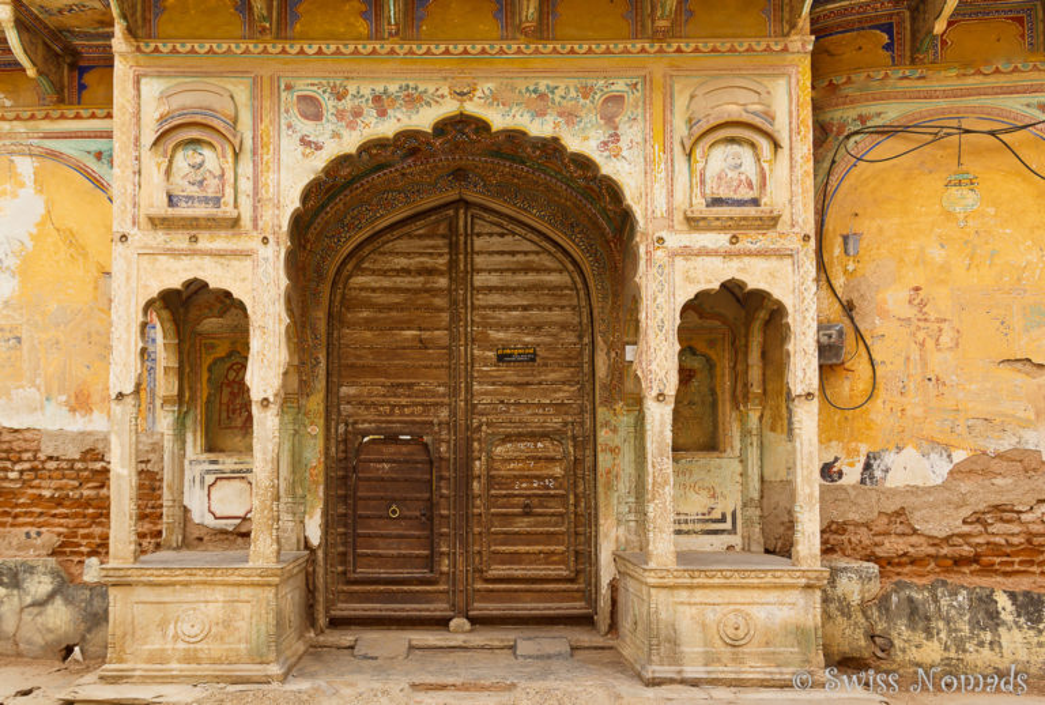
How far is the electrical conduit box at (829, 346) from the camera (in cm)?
784.8
